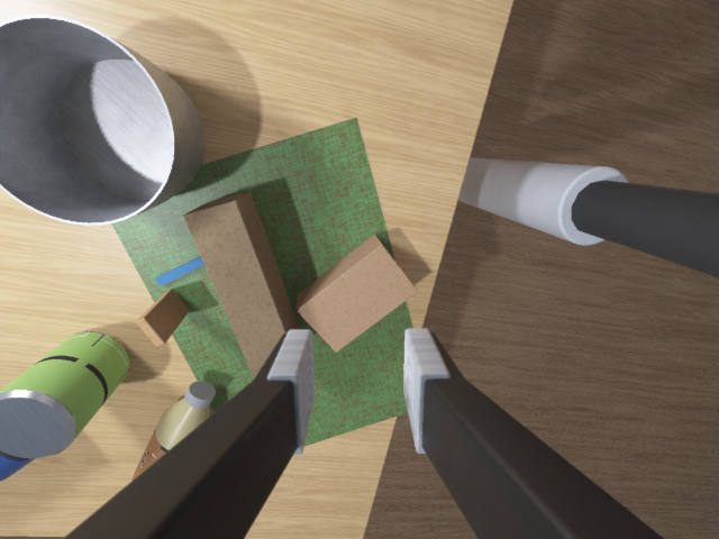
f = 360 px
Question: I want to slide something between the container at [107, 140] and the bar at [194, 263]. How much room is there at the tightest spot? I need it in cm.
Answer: 6.6 cm

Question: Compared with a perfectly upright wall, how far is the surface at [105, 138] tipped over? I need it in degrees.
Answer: 90°

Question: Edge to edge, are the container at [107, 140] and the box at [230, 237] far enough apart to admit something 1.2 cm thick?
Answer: Yes

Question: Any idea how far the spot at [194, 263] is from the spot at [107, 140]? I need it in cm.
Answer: 13.8 cm

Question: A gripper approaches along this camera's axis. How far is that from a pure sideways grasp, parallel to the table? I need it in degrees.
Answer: 70°

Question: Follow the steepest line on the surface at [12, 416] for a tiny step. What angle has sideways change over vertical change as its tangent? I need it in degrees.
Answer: 90°

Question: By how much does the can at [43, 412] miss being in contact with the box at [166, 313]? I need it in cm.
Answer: 7.7 cm

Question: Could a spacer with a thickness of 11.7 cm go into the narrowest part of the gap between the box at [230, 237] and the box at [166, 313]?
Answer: No

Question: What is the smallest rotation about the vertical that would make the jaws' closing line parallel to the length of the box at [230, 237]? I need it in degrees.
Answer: 76°

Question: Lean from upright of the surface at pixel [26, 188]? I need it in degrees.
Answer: 0°

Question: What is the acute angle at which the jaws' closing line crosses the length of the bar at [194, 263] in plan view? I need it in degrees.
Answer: 24°

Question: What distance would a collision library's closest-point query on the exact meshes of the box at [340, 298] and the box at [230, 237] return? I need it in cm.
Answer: 1.1 cm

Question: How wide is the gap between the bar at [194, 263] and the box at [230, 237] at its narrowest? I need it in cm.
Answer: 0.9 cm

